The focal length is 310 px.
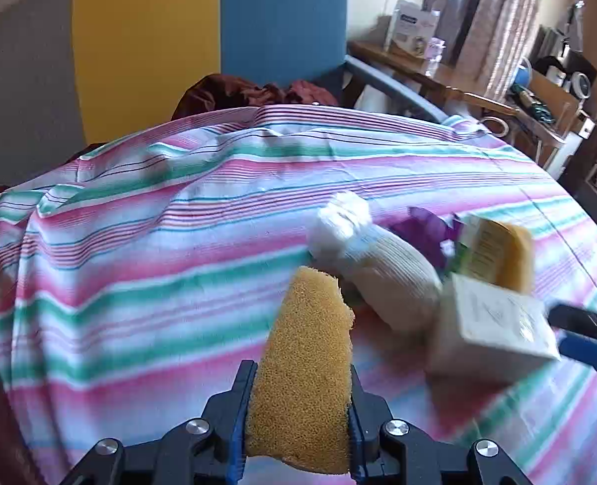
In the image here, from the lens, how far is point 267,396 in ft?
0.269

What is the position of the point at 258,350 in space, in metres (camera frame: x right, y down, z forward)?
(-0.025, 0.067, 0.180)

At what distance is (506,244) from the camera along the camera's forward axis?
0.647 ft

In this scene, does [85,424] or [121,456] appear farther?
[85,424]

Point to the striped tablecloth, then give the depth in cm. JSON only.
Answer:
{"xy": [138, 259], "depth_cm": 20.7}

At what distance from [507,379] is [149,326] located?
0.868ft

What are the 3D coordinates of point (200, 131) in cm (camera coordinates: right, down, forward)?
(-11.4, -13.4, 33.4)

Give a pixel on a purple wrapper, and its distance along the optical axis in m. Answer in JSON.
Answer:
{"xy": [426, 234], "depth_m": 0.247}

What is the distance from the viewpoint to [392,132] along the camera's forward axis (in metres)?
0.430

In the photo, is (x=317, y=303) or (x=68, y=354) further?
(x=68, y=354)

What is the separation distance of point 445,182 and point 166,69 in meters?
0.689

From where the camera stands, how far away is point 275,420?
7.7 centimetres

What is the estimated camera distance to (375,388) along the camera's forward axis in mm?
173

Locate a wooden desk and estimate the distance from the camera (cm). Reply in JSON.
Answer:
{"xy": [441, 85], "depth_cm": 73.4}

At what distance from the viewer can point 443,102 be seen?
2.535ft

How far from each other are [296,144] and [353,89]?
40.03 inches

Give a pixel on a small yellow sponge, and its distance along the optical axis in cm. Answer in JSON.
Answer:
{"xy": [305, 368], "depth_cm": 8.8}

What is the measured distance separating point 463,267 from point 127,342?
0.799 feet

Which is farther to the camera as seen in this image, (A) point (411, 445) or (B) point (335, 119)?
(B) point (335, 119)

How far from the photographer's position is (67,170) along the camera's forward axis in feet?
1.060

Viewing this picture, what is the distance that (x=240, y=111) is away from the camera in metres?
0.362
